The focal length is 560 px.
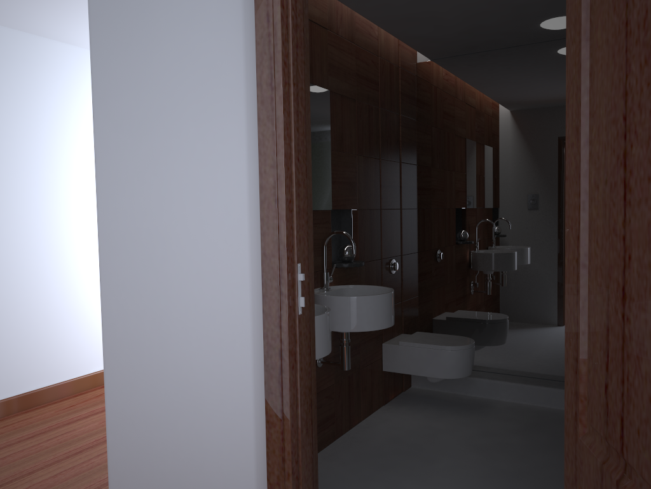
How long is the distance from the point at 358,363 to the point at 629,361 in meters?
2.57

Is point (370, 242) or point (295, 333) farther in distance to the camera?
point (370, 242)

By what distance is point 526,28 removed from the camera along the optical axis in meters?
3.35

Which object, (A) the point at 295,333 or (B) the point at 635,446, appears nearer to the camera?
(B) the point at 635,446

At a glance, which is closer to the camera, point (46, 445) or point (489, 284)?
point (46, 445)

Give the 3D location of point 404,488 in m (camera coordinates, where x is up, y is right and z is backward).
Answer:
(-1.11, 0.36, -2.57)

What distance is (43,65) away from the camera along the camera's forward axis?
3801 mm

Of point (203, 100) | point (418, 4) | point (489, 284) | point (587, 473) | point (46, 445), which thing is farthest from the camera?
point (489, 284)

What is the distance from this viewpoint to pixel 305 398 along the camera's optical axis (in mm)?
1540

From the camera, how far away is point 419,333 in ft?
12.4

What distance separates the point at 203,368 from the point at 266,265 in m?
0.44

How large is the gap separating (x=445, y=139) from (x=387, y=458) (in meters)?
2.19

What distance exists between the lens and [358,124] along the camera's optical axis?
10.8 feet

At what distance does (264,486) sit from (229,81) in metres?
1.16

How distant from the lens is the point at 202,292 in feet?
5.56

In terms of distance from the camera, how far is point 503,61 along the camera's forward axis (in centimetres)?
374

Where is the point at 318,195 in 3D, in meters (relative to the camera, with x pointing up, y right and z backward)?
(0.25, -0.03, -2.92)

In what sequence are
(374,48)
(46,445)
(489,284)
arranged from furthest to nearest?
1. (489,284)
2. (374,48)
3. (46,445)

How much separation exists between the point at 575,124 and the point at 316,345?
1341mm

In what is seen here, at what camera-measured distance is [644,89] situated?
0.79m

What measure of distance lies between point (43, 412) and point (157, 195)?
259 cm

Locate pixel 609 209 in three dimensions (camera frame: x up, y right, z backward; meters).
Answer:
(0.06, 0.46, -0.91)

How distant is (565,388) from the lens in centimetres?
113
